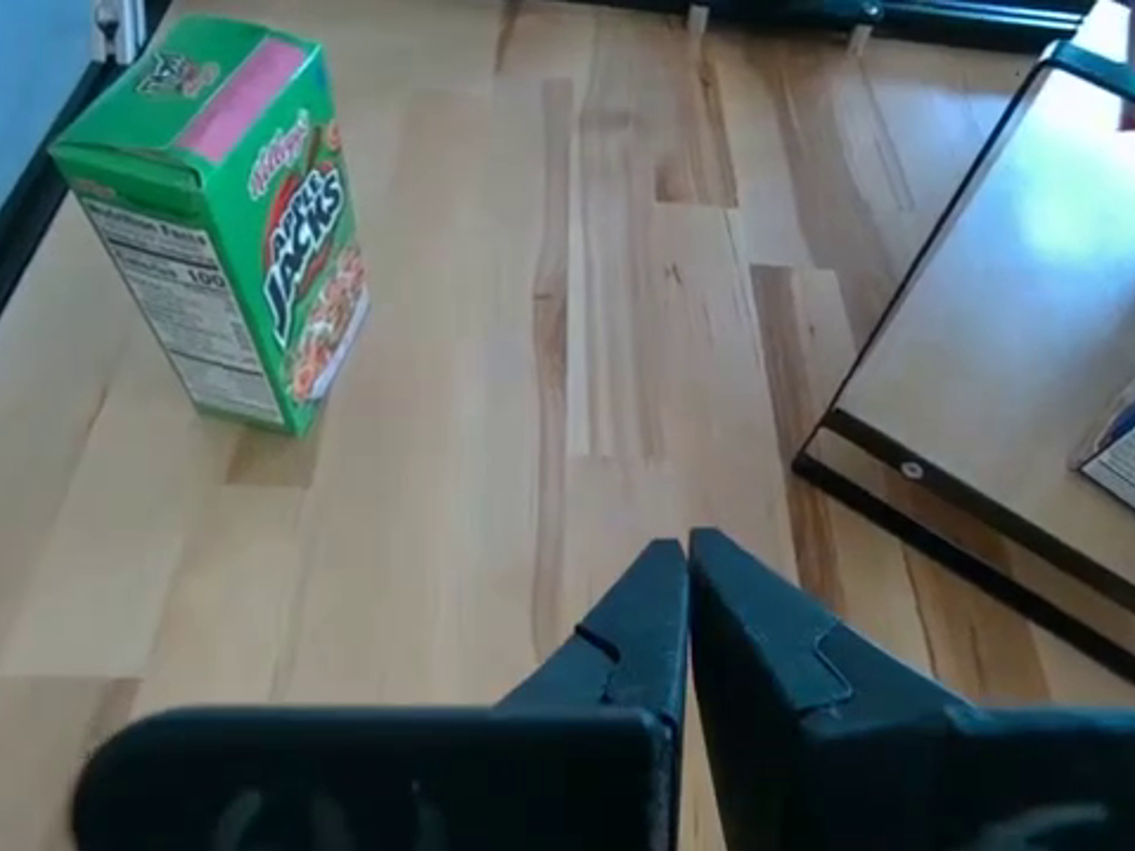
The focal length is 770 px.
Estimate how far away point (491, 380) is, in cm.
32.0
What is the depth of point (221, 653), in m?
0.247
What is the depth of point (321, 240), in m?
0.268
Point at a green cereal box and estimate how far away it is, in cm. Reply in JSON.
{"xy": [200, 157], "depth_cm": 19.7}
